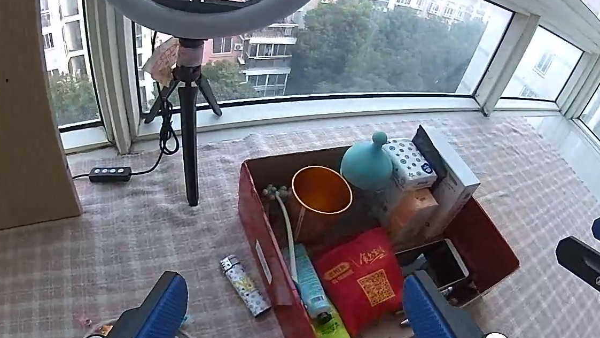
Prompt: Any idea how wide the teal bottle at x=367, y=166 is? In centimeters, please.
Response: I'd put it at 6.1 cm.

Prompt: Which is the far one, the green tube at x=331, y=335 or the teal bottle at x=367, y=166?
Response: The farther one is the teal bottle.

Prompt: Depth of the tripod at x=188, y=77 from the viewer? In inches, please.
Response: Close to 14.3 in.

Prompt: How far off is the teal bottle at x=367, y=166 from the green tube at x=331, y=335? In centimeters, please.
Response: 19.7 cm or so.

